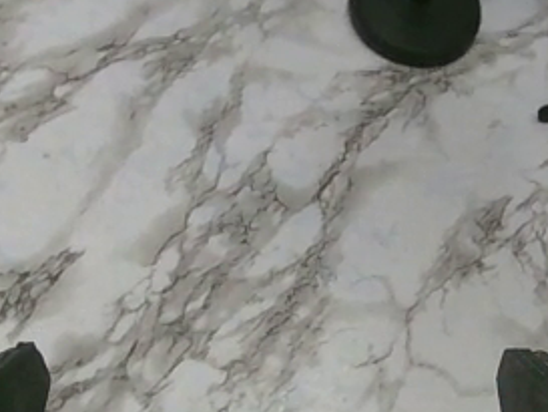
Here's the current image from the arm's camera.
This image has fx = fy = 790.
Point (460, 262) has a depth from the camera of 0.543 m.
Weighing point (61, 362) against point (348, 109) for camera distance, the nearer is point (61, 362).
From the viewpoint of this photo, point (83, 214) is 0.536 m away.
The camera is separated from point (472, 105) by 0.623 m.
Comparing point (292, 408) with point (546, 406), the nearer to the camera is point (546, 406).
